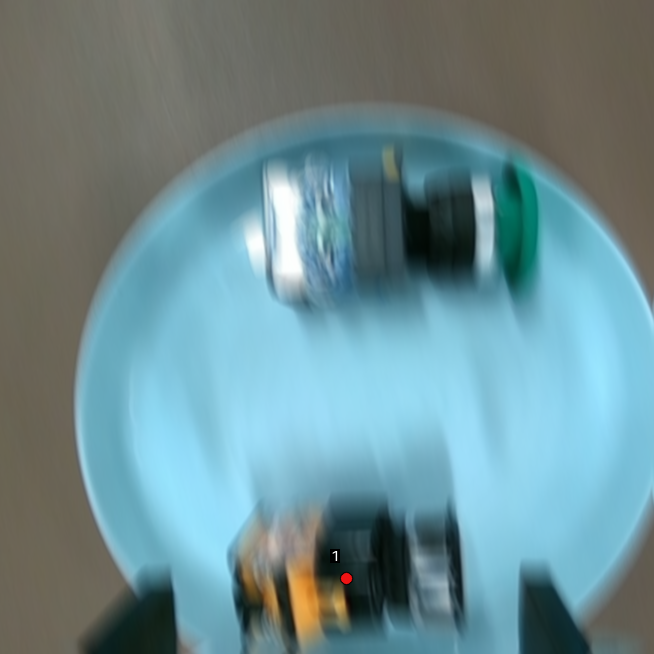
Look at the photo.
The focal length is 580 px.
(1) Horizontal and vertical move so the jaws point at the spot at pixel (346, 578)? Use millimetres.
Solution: left 2 mm, then up 2 mm
